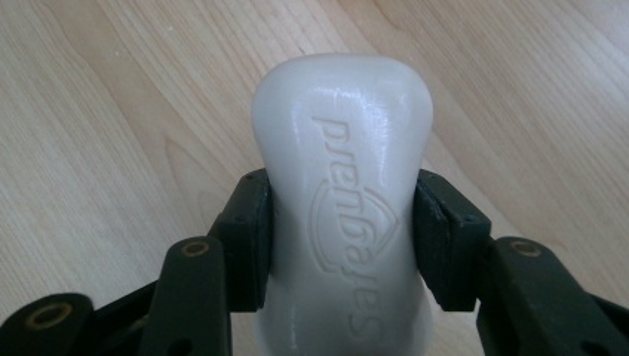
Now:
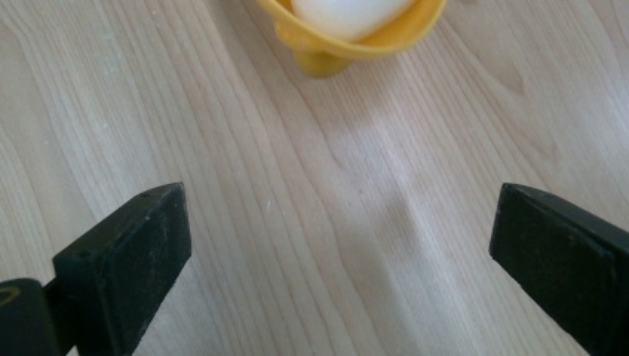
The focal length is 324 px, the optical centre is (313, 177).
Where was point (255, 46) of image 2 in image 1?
out of view
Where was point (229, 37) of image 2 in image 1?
out of view
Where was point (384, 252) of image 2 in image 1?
[450, 91]
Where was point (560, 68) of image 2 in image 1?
out of view
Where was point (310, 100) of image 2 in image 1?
out of view
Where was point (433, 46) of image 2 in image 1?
out of view
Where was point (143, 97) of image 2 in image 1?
out of view
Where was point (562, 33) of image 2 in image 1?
out of view
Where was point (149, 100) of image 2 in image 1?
out of view
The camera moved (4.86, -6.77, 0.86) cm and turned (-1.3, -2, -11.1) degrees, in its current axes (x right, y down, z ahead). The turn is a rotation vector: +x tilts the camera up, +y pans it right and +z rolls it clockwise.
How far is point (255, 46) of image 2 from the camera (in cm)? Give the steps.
Same point in image 1: out of view, so can't triangulate
Depth: about 15.8 cm
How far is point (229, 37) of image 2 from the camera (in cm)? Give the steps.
Same point in image 1: out of view, so can't triangulate
Depth: about 15.9 cm
